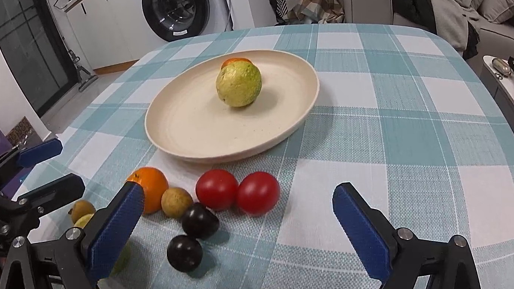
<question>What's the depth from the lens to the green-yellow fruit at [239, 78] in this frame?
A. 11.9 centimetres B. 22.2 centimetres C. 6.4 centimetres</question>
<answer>B</answer>
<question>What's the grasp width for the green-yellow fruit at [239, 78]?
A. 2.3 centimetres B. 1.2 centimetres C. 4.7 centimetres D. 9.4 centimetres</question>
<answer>C</answer>
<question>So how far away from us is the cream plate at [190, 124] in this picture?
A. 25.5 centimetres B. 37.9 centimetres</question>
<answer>A</answer>
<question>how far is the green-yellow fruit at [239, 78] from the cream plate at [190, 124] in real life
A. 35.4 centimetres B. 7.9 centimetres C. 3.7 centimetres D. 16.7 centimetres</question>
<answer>B</answer>
